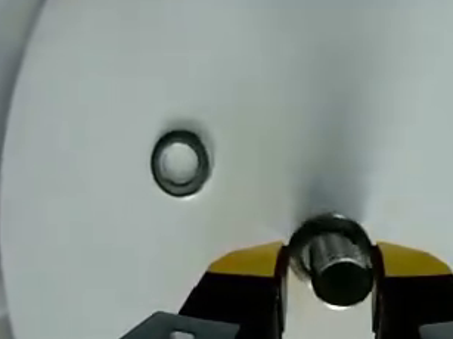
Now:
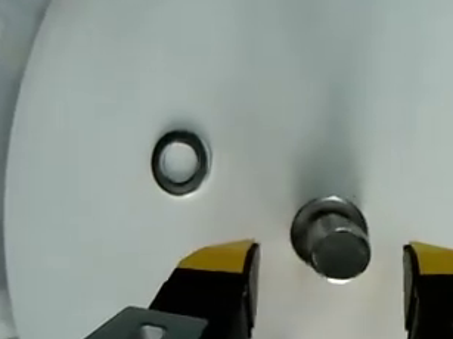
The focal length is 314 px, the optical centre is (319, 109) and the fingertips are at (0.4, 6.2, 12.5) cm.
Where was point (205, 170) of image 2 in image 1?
[207, 173]
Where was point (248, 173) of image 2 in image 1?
[248, 180]
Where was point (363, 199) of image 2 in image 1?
[363, 216]
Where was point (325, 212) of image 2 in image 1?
[327, 230]
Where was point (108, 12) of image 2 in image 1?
[111, 3]
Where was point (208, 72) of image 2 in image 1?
[211, 74]
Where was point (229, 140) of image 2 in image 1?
[231, 144]
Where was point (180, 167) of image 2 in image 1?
[181, 168]
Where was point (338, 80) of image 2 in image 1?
[345, 90]
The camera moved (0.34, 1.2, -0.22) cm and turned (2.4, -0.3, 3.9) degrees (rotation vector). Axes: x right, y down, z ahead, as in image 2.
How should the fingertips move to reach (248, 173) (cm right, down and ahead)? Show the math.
Match in image 1: (248, 180)
Lens distortion: small
Corrected for the turn = (248, 180) rotated by (-2.4, 0.3, -3.9) degrees = (254, 199)
Disparity in y = 199 - 173 = 26 px
Pixels from centre = 199 - 109 = 90 px
Depth = (focal length * move down - pixels from centre * move ahead) / disparity = (314 * 1.2 - 90 * (-0.22)) / 26 = (376.8 - (-19.8)) / 26 = 396.6 / 26 = 15.3 cm
Right of the camera: about -3.6 cm
Down from the camera: about 3.2 cm
Offset = (right, down, depth) - fingertips = (-3.6, 3.2, 15.3) - (0.4, 6.2, 12.5) = (-4.0, -3.0, 2.8) cm
Is that point where the fingertips would close? no
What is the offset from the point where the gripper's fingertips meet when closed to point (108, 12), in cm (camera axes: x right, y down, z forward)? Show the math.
Match in image 1: (111, 3)
Lens distortion: too large to triangulate
Estimated depth: about 18.3 cm
Right of the camera: about -15.4 cm
Down from the camera: about -7.1 cm
Offset = (right, down, depth) - fingertips = (-15.4, -7.1, 18.3) - (0.4, 6.2, 12.5) = (-15.8, -13.3, 5.8) cm
Is that point where the fingertips would close? no
